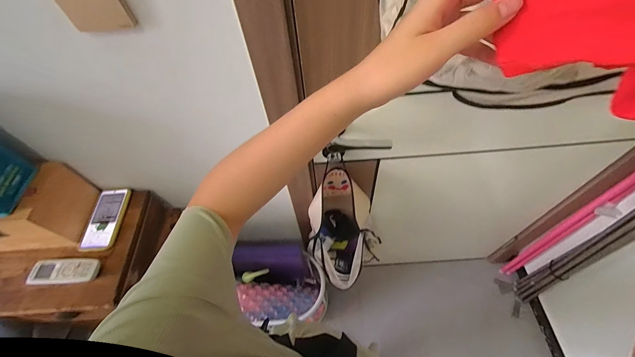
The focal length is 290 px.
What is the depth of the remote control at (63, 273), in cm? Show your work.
Edge pixels: (29, 273), (99, 269)
Real size across the line of sight ≈ 16.4 cm
Size in pixels = √((99 - 29)² + (273 - 269)²) = 70 px
Distance = focal length × real size / size in pixels = 290 × 16.4 / 70 = 67.9 cm
